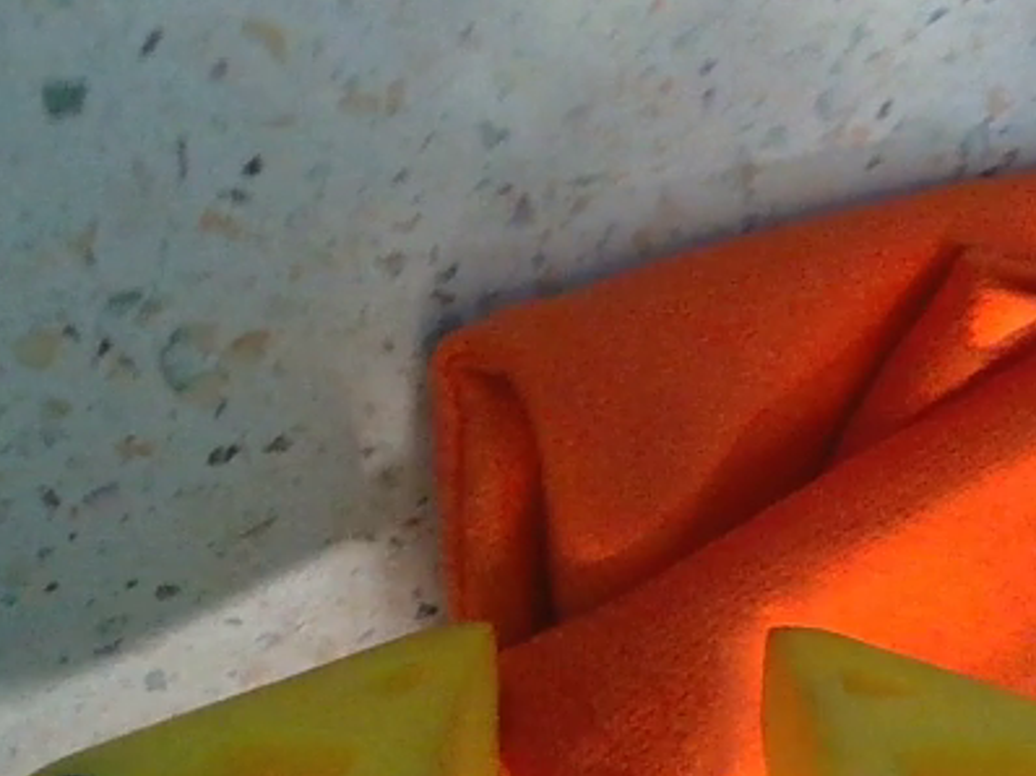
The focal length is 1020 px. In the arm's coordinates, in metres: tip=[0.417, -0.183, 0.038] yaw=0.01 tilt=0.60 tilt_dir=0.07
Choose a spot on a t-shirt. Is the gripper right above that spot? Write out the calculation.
T-shirt: at (1006, 470)
Going straight down, the gripper lands at: (577, 624)
Gap right in the picture: about 0.060 m
Gap up in the picture: about -0.002 m
Picture right, in the arm's axes = (cos(yaw), sin(yaw)) = (cos(0.01), sin(0.01)) = (1.000, 0.010)
Picture up, in the arm's axes = (-sin(yaw), cos(yaw)) = (-0.010, 1.000)
Move = gap right * picture right + gap up * picture up = 0.060 * (1.000, 0.010) + (-0.002) * (-0.010, 1.000) = (0.060, -0.001) m
Target = tip + move = (0.417, -0.183) + (0.060, -0.001) = (0.477, -0.184) m
Distance to move = sqrt(0.060^2 + (-0.001)^2) = 0.060 m
Lined up (within 0.02 m)? 0.060 >= 0.02, so no
